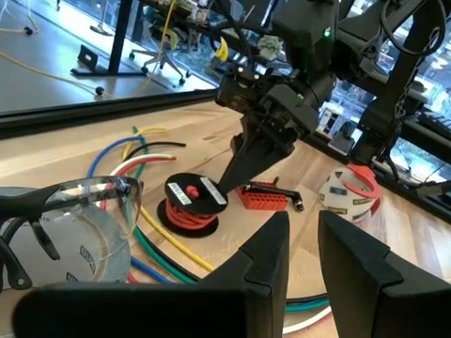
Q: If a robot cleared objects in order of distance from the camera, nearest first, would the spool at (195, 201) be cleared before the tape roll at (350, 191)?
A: yes
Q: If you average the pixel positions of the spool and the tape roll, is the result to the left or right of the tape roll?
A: left
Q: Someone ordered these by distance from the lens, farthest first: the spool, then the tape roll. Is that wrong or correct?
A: wrong
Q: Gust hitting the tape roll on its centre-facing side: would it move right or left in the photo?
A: right
